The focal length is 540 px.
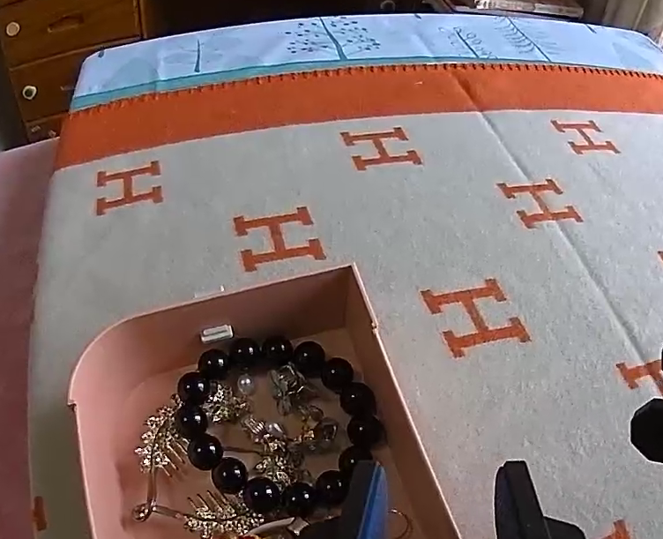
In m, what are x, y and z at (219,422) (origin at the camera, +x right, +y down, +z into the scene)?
(-0.052, 0.067, 0.234)

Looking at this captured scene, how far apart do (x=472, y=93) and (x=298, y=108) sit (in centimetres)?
14.4

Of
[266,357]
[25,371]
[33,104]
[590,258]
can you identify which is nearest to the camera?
[266,357]

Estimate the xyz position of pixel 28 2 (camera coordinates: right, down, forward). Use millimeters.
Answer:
(-659, -574, 915)

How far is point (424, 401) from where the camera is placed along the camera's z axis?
0.249 metres

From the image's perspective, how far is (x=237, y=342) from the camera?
249mm

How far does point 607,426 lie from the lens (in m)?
0.238

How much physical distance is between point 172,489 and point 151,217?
17.4cm

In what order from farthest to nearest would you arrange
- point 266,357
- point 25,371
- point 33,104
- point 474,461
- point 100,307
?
point 33,104, point 25,371, point 100,307, point 266,357, point 474,461

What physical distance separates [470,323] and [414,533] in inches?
4.59

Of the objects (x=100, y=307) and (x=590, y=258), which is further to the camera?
(x=590, y=258)

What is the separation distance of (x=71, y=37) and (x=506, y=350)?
1.148 meters

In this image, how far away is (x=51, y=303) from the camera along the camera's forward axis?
0.285 m

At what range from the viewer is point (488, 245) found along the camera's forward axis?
31.4cm

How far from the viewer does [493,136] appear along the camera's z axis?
0.388 metres

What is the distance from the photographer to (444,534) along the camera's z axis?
18.0 centimetres

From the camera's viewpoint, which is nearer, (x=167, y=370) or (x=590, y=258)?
(x=167, y=370)

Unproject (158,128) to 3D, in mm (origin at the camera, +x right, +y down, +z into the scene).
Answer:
(-132, -107, 385)

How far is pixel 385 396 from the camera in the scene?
21.9cm

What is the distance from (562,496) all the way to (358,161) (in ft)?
0.798

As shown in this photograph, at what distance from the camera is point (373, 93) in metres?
0.419

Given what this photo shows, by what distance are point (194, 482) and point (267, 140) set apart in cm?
24.1

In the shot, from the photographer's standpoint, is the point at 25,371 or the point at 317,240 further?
the point at 25,371
